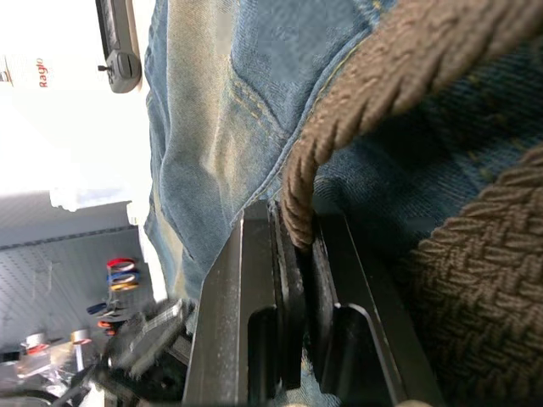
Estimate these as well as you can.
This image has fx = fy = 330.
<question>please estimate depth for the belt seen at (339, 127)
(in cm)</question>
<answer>6.2 centimetres</answer>
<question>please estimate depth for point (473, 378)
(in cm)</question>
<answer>6.3 centimetres</answer>
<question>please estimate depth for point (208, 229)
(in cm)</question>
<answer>20.3 centimetres</answer>
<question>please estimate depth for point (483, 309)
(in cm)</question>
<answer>6.1 centimetres</answer>
